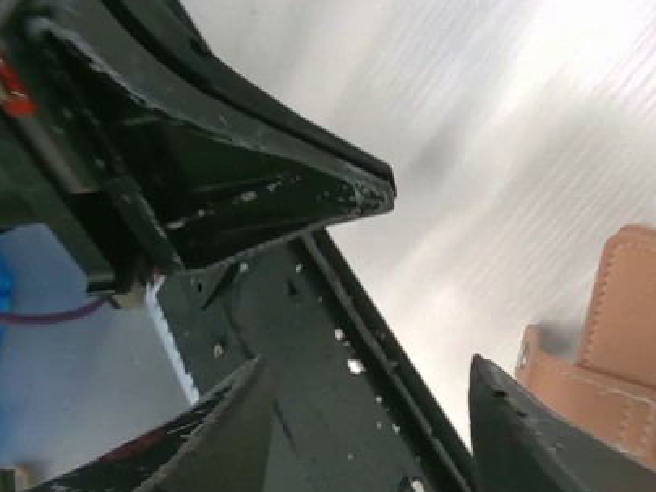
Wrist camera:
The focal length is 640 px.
Operator: How far away from the viewer does point (378, 50) sit?
A. 30 centimeters
B. 15 centimeters
Robot: A
Operator: distance from camera to point (530, 91)?
A. 10 centimeters
B. 16 centimeters
C. 24 centimeters
Robot: C
Operator: Could you estimate how far point (149, 36) is from the camera?
A. 30 centimeters
B. 20 centimeters
Robot: B
